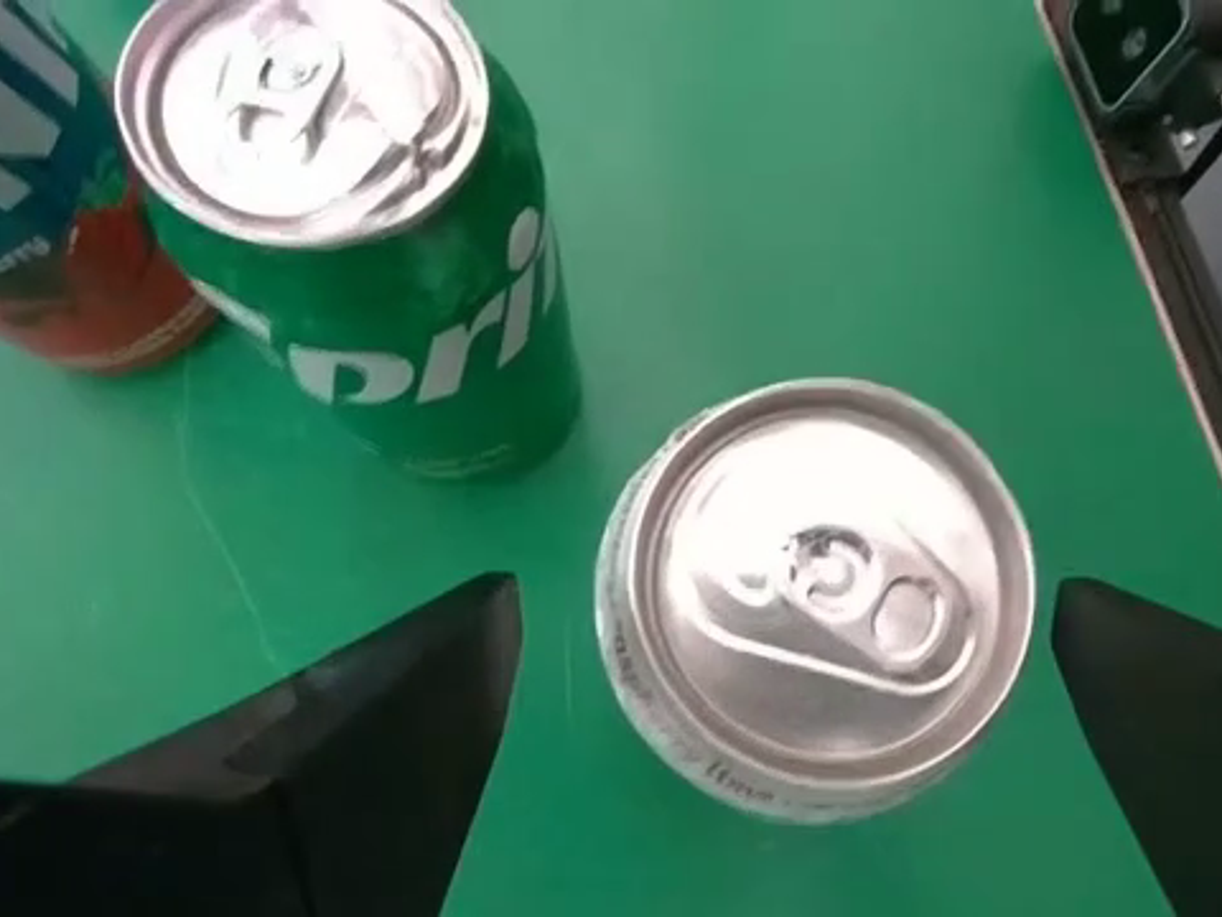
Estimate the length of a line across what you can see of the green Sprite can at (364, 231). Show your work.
Actual size ≈ 5.8 cm
Endpoints: (177, 263), (546, 200)
Size in the image = √((546 - 177)² + (263 - 200)²) = 374 px
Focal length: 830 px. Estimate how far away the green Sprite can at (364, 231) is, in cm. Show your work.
Distance from the camera = focal length × actual size / size in the image = 830 × 5.8 / 374 = 12.9 cm
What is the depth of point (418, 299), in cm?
13.2
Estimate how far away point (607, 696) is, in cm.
22.0
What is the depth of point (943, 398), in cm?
25.0
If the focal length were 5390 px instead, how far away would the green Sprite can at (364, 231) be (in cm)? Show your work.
Distance from the camera = focal length × actual size / size in the image = 5390 × 5.8 / 374 = 83.6 cm
